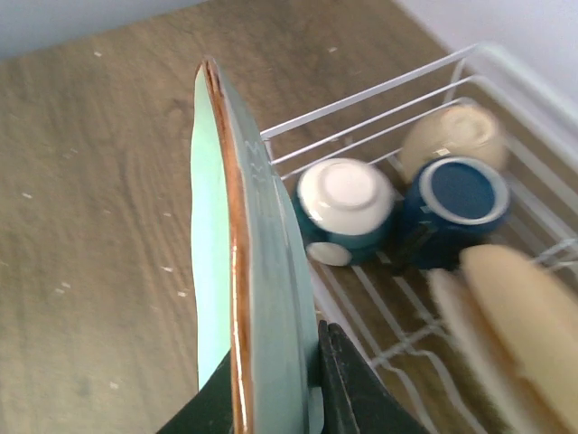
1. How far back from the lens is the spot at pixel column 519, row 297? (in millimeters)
Around 220mm
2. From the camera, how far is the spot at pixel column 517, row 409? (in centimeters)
Around 19.5cm
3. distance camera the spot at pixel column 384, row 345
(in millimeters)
Around 344mm
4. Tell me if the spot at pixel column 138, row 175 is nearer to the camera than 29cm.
No
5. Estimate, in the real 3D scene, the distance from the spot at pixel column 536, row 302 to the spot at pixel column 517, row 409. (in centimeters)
Around 6.5cm
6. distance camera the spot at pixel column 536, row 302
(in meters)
Around 0.218m
